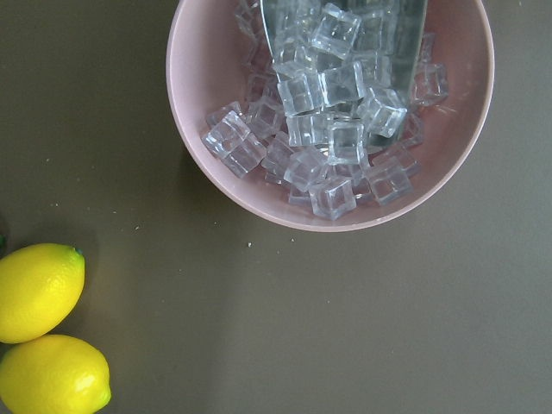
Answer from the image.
Input: How far off is point (313, 213) from whoever took this picture in mm? Reply in plain English.
Output: Looks like 274 mm.
Input: From the camera, how far is point (87, 366) in mm? Reply in plain English.
Output: Approximately 310 mm.
Input: I'd like the distance from the camera to point (442, 377). Answer in mm. Reply in plain English.
Output: That's 344 mm.
Input: How far apart are point (276, 166) and point (8, 222) in real space, point to point in mm? Reply in plain English.
Output: My estimate is 249 mm.
Input: What's the range from the camera to point (8, 222) in mm? Reply in plain English.
Output: It's about 350 mm away.
